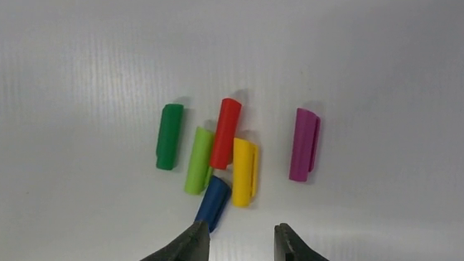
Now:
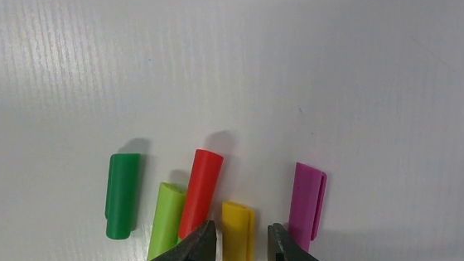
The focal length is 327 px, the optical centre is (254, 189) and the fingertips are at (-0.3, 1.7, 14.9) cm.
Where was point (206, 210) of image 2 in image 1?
[229, 145]
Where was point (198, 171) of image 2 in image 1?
[223, 115]
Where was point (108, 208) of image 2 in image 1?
[158, 148]
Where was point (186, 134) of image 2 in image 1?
[216, 93]
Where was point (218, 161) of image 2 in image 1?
[237, 107]
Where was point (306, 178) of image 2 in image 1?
[305, 120]
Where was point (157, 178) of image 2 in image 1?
[195, 125]
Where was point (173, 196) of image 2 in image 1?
[205, 135]
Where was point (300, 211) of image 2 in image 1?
[300, 146]
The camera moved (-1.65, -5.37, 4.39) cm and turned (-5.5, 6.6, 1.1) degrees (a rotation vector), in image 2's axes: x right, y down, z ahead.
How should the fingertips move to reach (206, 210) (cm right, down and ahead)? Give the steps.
Same point in image 1: (229, 145)
Lens distortion: small
Corrected for the turn = (229, 145) rotated by (5.5, -6.6, -1.1) degrees = (189, 112)
Parallax in y = 112 - 210 = -98 px
Pixels from centre = 112 - 189 = -77 px
Depth = (focal length * move down - pixels from centre * move ahead) / parallax = (327 * (-5.37) - (-77) * 4.39) / (-98) = (-1755.99 - (-338.03)) / (-98) = -1417.96 / (-98) = 14.5 cm
Right of the camera = (x - centre x) * depth / focal length = (206 - 254) * 14.5 / 327 = -2.1 cm
Down from the camera = (y - centre y) * depth / focal length = (210 - 189) * 14.5 / 327 = 0.9 cm
From the fingertips = (right, down, depth) - fingertips = (-2.1, 0.9, 14.5) - (-0.3, 1.7, 14.9) = (-1.8, -0.8, -0.4) cm
Would the fingertips close on that exact spot? yes
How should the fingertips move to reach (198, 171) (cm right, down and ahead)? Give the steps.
Same point in image 1: (223, 115)
Lens distortion: small
Corrected for the turn = (223, 115) rotated by (5.5, -6.6, -1.1) degrees = (181, 80)
Parallax in y = 80 - 171 = -91 px
Pixels from centre = 80 - 189 = -109 px
Depth = (focal length * move down - pixels from centre * move ahead) / parallax = (327 * (-5.37) - (-109) * 4.39) / (-91) = (-1755.99 - (-478.51)) / (-91) = -1277.48 / (-91) = 14.0 cm
Right of the camera = (x - centre x) * depth / focal length = (198 - 254) * 14.0 / 327 = -2.4 cm
Down from the camera = (y - centre y) * depth / focal length = (171 - 189) * 14.0 / 327 = -0.8 cm
From the fingertips = (right, down, depth) - fingertips = (-2.4, -0.8, 14.0) - (-0.3, 1.7, 14.9) = (-2.1, -2.5, -0.9) cm
Would the fingertips close on that exact spot? no
